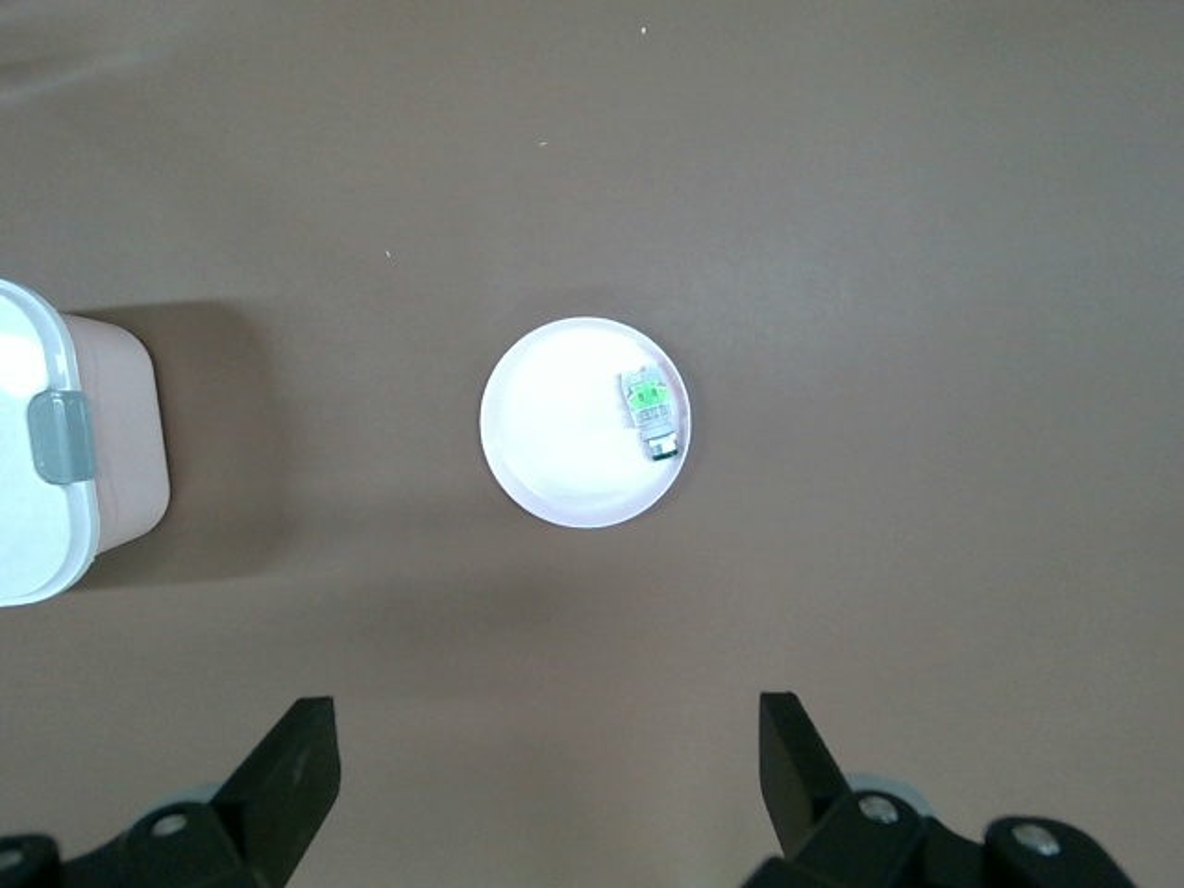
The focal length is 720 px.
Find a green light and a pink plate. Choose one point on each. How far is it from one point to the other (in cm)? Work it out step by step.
Green light: at (650, 415), depth ~ 61.3 cm
Pink plate: at (555, 437), depth ~ 63.2 cm
Offset across the image ~ 8.4 cm
Depth offset = 63.2 - 61.3 = 1.9 cm
Total distance = sqrt(offset across the image**2 + depth offset**2) = sqrt(8.4**2 + 1.9**2) = 8.6 cm
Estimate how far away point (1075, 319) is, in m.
0.61
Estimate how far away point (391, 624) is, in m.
0.66
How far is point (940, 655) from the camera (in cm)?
64.7
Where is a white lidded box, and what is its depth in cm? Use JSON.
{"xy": [28, 537], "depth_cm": 50.7}
